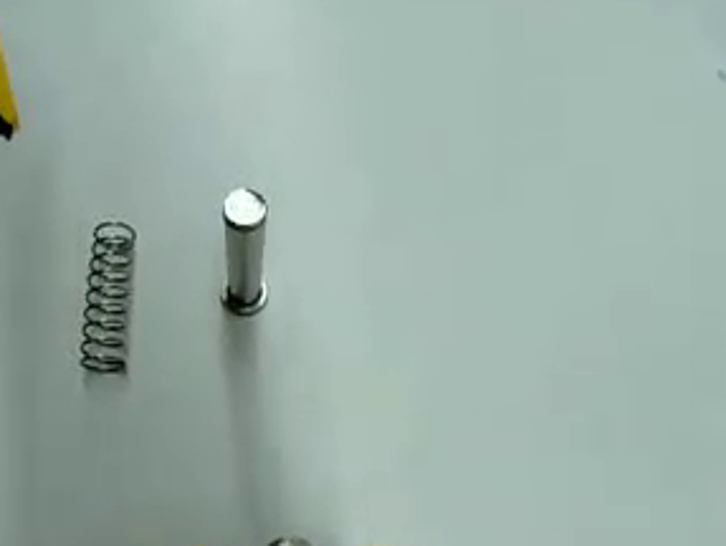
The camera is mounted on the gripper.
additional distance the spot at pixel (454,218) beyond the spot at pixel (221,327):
4.0 centimeters
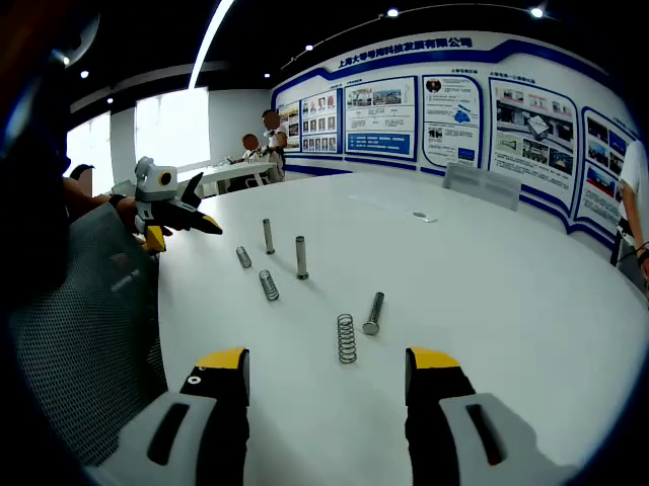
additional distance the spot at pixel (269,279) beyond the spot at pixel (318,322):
5.1 centimeters
